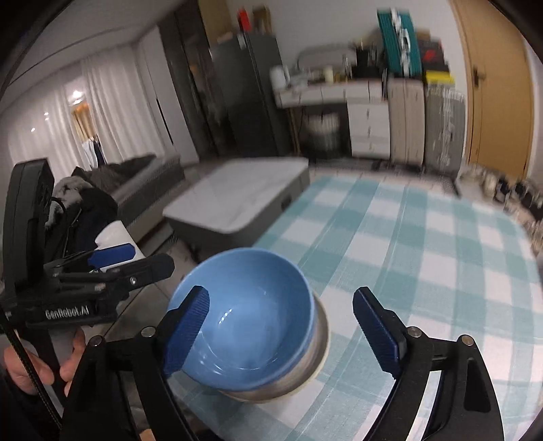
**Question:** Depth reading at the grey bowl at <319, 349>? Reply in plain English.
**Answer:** It's 9 inches away.

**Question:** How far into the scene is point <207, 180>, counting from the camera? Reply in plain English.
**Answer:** Roughly 43 inches.

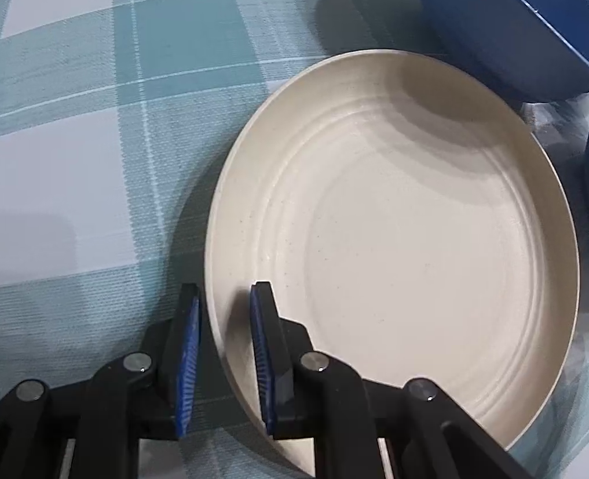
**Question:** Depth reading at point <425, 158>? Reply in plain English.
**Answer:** It's 7 inches away.

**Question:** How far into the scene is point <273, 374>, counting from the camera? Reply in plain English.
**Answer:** Roughly 3 inches.

